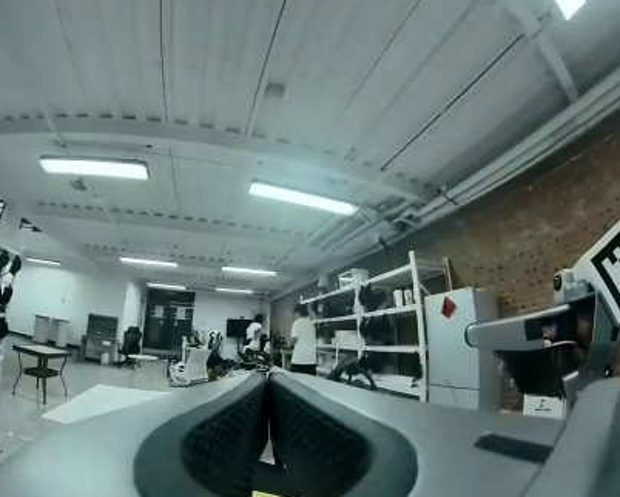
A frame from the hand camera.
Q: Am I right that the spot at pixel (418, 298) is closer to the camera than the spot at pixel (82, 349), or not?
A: yes
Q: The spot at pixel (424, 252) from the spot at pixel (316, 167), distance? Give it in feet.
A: The segment joining the spot at pixel (424, 252) and the spot at pixel (316, 167) has a length of 6.4 feet.
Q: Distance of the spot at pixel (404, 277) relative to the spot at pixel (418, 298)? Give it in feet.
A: In the real scene, the spot at pixel (418, 298) and the spot at pixel (404, 277) are separated by 1.8 feet, point to point.
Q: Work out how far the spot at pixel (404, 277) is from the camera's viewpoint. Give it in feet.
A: The range from the camera to the spot at pixel (404, 277) is 9.5 feet.
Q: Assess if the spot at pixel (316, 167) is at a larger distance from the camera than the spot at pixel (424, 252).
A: no
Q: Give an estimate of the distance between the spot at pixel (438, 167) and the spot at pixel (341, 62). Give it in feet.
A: As the crow flies, the spot at pixel (438, 167) to the spot at pixel (341, 62) is 5.7 feet.
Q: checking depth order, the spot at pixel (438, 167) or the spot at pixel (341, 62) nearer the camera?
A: Comparing how far the spot at pixel (438, 167) and the spot at pixel (341, 62) are from the camera, the nearer is the spot at pixel (341, 62).
